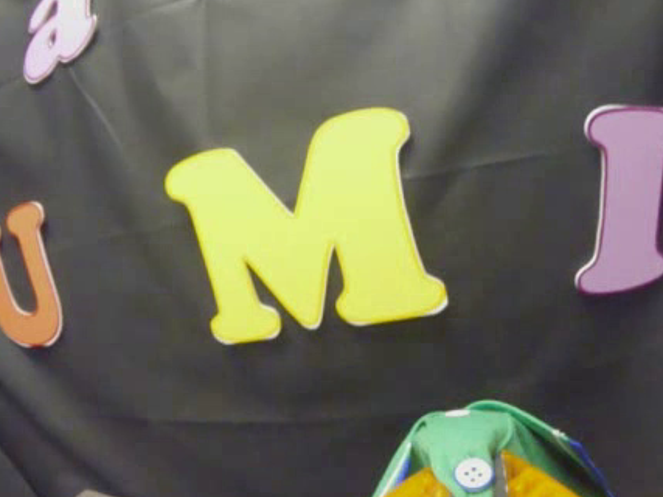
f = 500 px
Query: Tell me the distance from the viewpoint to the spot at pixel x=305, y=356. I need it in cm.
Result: Approximately 70.9 cm
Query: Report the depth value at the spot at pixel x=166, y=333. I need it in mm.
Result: Approximately 772 mm
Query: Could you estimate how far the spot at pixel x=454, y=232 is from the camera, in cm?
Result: Approximately 61.3 cm
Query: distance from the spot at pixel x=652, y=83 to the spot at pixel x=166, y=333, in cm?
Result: Approximately 81.5 cm
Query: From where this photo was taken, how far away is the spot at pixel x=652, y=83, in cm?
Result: Approximately 49.7 cm
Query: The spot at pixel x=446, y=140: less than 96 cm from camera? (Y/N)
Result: Y
